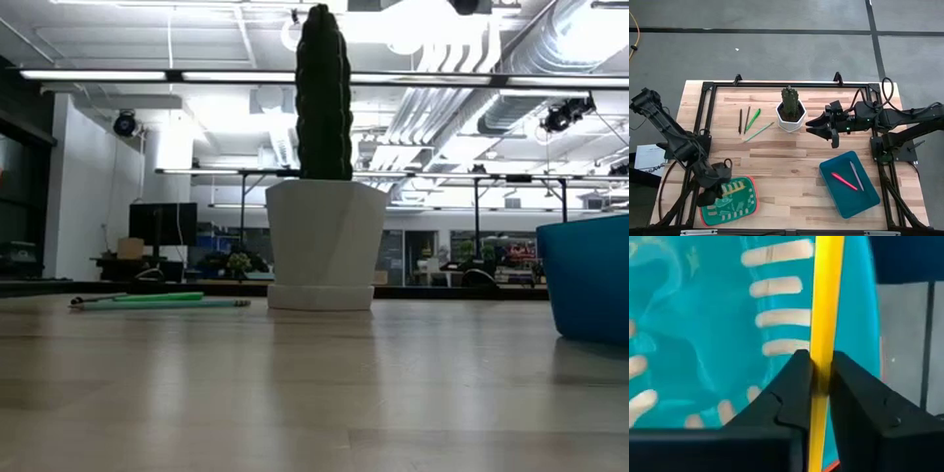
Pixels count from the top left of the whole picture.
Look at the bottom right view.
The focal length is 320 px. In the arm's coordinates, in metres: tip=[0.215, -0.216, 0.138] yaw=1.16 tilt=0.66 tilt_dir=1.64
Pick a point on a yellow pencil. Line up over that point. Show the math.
Yellow pencil: pixel (829, 250)
Going straight down, the gripper lands at: (691, 327)
Offset right in the picture ≈ -0.014 m (measured parallel to the ground, though from here the point appears right of the landing spot)
Offset up in the picture ≈ 0.037 m
Picture right, in the arm's axes = (cos(yaw), sin(yaw)) = (cos(1.16), sin(1.16)) = (0.399, 0.917)
Picture up, in the arm's axes = (-sin(yaw), cos(yaw)) = (-0.917, 0.399)
Move = offset right × picture right + offset up × picture up = -0.014 × (0.399, 0.917) + 0.037 × (-0.917, 0.399) = (-0.040, 0.002) m
New position = tip + move = (0.215, -0.216) + (-0.040, 0.002) = (0.175, -0.214) m
Distance to move = √((-0.040)² + 0.002²) = 0.040 m
Already lined up (within 0.02 m)? 0.040 ≥ 0.02, so no
